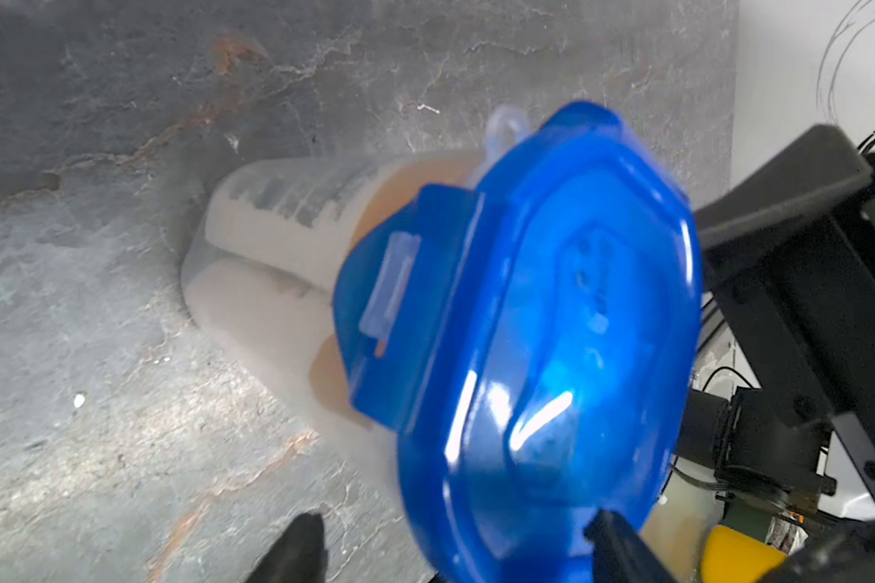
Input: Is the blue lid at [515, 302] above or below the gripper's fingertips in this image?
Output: Above
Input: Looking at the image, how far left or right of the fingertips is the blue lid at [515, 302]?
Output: Right by 1.0 cm
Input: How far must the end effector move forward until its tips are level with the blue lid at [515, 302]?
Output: 1.2 cm
